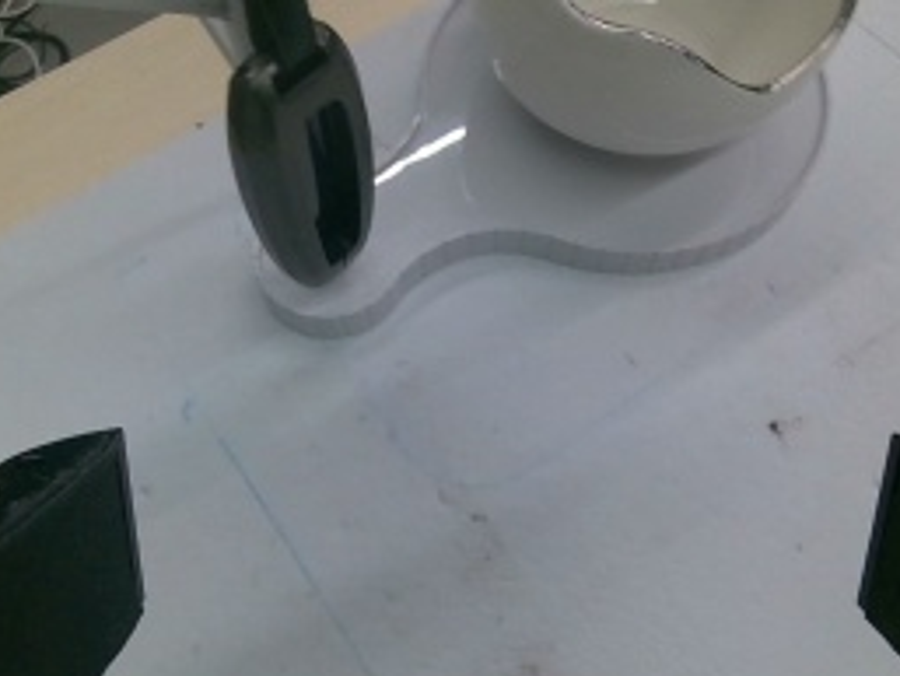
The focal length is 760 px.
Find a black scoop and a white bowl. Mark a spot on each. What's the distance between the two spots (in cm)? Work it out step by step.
Black scoop: pixel (302, 166), depth ≈ 22.0 cm
White bowl: pixel (663, 71), depth ≈ 23.4 cm
Difference across the image ≈ 11.4 cm
Depth difference = 23.4 − 22.0 = 1.4 cm
Total distance = √(difference across the image² + depth difference²) = √(11.4² + 1.4²) = 11.5 cm
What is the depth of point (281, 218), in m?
0.229
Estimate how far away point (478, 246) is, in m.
0.298
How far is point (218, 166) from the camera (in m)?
0.323
